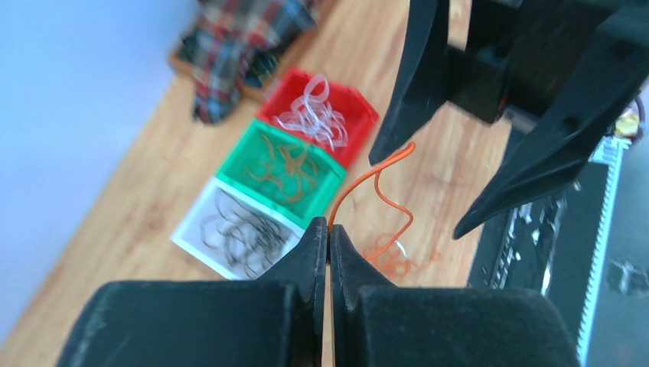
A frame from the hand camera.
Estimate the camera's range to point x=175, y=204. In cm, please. about 63.1 cm
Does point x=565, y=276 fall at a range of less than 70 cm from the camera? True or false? true
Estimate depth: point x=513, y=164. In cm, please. about 16.6 cm
